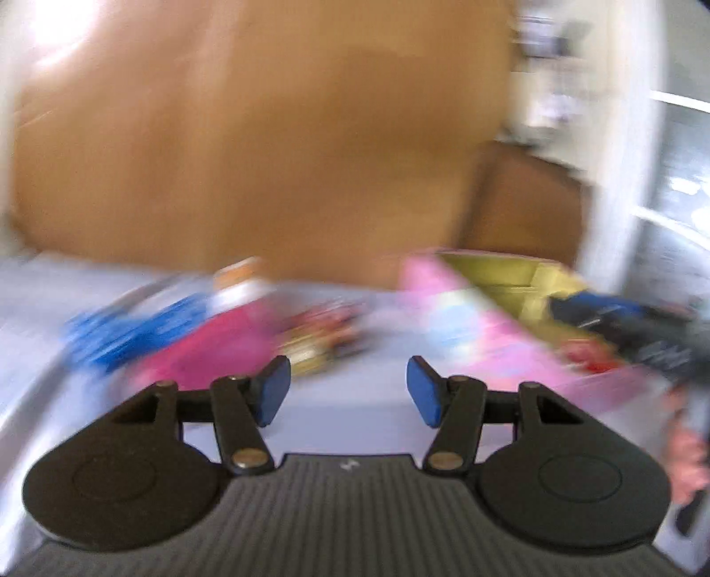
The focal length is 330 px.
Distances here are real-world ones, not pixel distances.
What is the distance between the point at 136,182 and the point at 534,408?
449 mm

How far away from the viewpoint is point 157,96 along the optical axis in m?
0.300

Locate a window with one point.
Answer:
(674, 191)

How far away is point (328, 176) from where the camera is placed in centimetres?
41.1

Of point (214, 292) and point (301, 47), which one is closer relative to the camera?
point (301, 47)

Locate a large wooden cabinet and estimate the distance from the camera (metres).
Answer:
[266,147], 0.368 metres

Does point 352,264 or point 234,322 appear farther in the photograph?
point 352,264

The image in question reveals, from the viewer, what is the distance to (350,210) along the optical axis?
44.5 cm

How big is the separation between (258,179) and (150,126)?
0.161 meters

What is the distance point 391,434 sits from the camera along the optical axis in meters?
0.236

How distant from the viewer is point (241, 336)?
24.1cm

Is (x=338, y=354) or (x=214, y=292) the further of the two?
(x=214, y=292)

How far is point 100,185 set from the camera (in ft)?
1.079

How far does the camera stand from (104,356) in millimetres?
222

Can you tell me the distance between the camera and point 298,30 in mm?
304

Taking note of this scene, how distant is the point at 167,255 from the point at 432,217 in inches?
15.18

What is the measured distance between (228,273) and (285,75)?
242 millimetres

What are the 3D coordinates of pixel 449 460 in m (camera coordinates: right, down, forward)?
(0.021, 0.036, 0.061)

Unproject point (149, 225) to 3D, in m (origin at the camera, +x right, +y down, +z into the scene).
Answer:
(-0.262, -0.083, 0.375)
